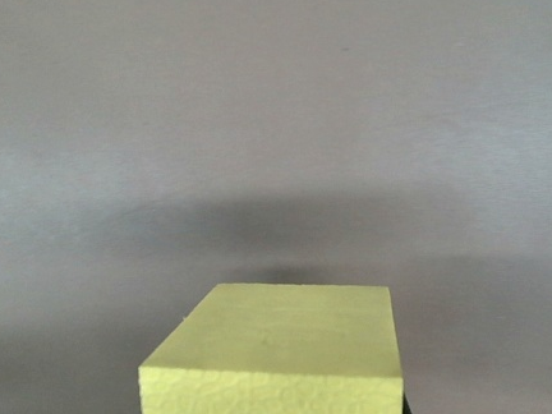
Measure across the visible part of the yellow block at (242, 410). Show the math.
Actual size ≈ 5.8 cm
Edge pixels: (142, 410), (401, 410)
Apparent size = 401 − 142 = 259 px
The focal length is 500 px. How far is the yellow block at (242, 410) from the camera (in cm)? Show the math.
Distance from the camera = focal length × actual size / apparent size = 500 × 5.8 / 259 = 11.2 cm
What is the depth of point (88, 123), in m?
0.28
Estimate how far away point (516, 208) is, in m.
0.25
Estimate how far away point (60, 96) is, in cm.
28.7
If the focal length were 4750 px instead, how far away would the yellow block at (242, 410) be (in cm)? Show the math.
Distance from the camera = focal length × actual size / apparent size = 4750 × 5.8 / 259 = 106.4 cm
